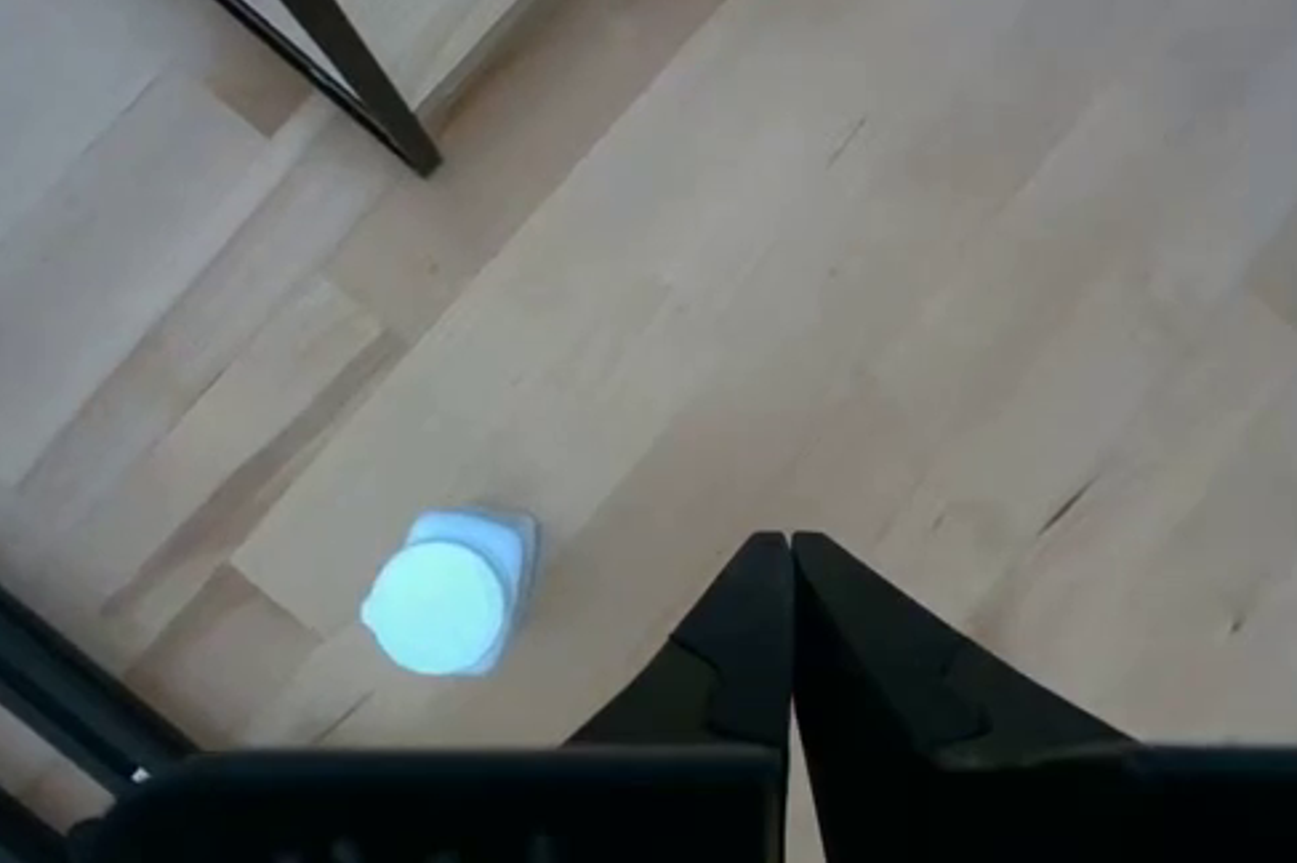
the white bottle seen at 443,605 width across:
4.0cm.
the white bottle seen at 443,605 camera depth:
25.1cm.
